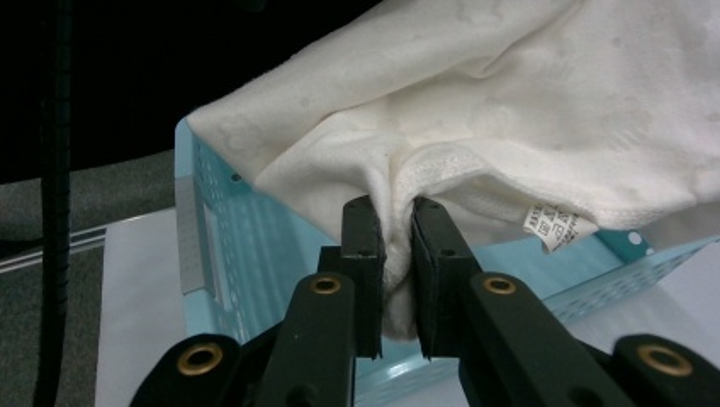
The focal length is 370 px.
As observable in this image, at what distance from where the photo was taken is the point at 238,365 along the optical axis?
0.057 m

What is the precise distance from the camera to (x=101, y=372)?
22.0 centimetres

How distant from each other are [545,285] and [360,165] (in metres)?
0.212

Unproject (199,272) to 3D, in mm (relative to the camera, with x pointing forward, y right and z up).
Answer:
(171, -74, -32)

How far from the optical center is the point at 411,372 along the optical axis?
0.155 m

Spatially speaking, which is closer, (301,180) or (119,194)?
(301,180)

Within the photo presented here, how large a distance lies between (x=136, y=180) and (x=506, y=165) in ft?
4.334

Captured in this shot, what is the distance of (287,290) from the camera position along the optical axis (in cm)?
25.3

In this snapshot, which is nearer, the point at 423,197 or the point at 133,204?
the point at 423,197

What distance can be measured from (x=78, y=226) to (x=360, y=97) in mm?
1272

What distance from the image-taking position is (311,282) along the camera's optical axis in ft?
0.236

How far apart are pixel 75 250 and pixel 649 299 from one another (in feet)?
4.262

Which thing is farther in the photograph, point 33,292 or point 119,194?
point 119,194

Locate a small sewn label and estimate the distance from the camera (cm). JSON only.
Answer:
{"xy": [556, 228], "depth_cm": 10.3}

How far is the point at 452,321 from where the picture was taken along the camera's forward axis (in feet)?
0.254

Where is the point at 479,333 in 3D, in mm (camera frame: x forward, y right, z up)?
(65, 21, -23)

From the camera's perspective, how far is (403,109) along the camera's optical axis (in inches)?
5.11

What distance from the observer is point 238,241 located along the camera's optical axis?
0.923 feet
